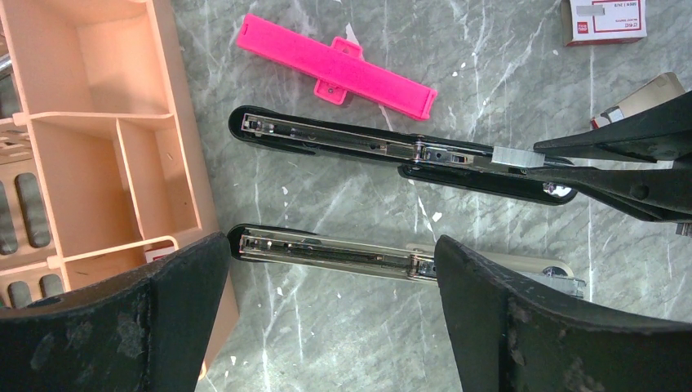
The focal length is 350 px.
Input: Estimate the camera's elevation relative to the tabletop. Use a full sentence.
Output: The camera is 29.1 centimetres above the tabletop.
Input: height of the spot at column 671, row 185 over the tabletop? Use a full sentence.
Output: Relative to the tabletop, the height of the spot at column 671, row 185 is 13.8 centimetres.
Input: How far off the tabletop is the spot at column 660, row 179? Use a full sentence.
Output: The spot at column 660, row 179 is 13.3 centimetres above the tabletop.
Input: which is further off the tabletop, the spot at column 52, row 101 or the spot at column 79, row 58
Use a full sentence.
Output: The one that's higher is the spot at column 52, row 101.
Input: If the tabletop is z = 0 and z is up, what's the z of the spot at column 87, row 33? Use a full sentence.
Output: The spot at column 87, row 33 is 2.7 centimetres above the tabletop.
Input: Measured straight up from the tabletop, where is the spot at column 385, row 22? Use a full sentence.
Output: Measured up from the tabletop, the spot at column 385, row 22 is at 0.0 centimetres.
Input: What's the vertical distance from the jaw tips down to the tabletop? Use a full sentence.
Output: To bring its tips level with the tabletop, the hand must descend 14.2 centimetres.
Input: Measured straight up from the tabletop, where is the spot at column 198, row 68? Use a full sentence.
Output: Relative to the tabletop, the height of the spot at column 198, row 68 is 0.0 centimetres.
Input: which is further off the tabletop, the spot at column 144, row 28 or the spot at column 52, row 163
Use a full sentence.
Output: The one that's higher is the spot at column 52, row 163.
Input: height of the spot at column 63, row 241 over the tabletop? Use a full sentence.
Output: Measured up from the tabletop, the spot at column 63, row 241 is at 8.7 centimetres.
